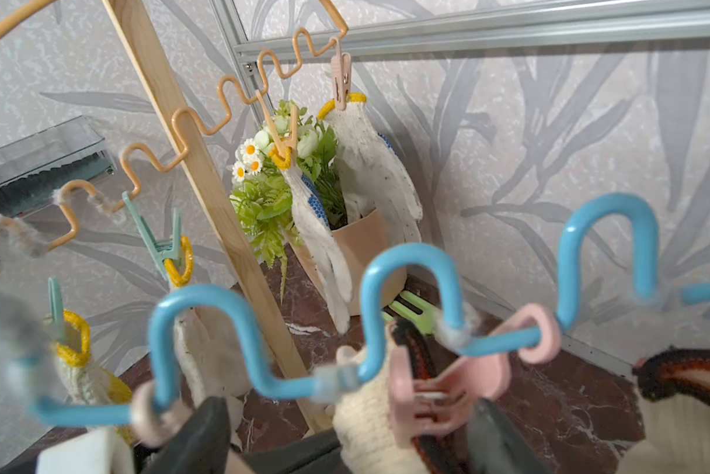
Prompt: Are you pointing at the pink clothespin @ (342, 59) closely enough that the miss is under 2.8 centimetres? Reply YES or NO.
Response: YES.

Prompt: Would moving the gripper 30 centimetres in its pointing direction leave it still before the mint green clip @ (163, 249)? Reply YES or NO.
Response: NO.

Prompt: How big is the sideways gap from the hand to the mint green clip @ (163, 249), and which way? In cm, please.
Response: 14.7 centimetres to the left.

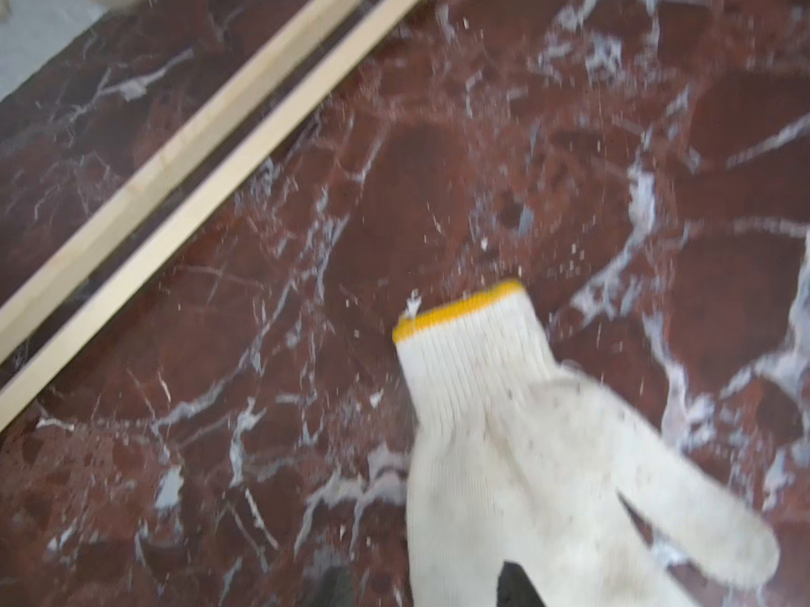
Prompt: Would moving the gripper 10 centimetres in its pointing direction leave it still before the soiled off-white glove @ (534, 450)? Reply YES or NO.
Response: NO.

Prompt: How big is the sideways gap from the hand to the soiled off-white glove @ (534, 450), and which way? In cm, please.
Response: 5.0 centimetres to the right.

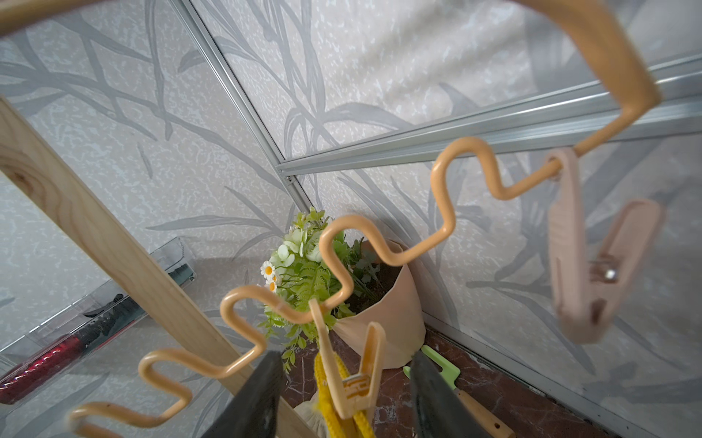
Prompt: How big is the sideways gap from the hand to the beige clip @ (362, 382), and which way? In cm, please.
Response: 0.5 centimetres to the right.

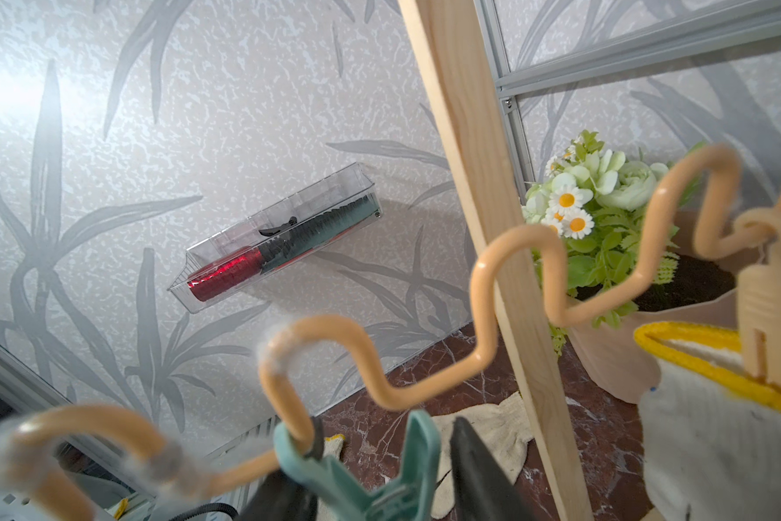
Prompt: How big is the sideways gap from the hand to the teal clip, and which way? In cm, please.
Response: 0.5 centimetres to the right.

